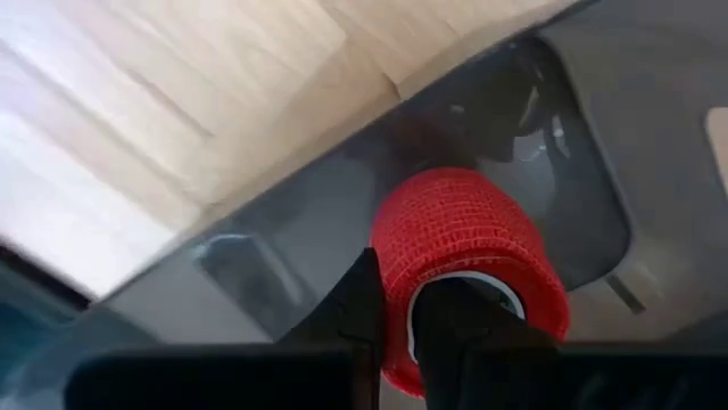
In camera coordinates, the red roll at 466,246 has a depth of 0.08 m.
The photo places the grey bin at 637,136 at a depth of 0.14 m.
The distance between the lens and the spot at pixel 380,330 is 0.07 m.
